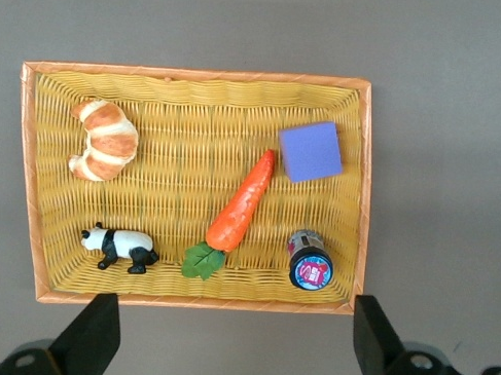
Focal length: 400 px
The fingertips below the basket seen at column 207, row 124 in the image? Yep
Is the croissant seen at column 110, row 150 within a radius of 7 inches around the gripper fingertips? Nope
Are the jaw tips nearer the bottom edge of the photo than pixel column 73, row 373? Nope
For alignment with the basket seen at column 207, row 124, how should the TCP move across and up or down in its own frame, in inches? Left: 2.3 inches; up: 3.4 inches
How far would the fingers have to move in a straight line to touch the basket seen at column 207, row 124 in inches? 14.6 inches
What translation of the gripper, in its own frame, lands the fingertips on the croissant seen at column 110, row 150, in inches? Left: 6.5 inches; up: 2.2 inches; forward: 12.0 inches
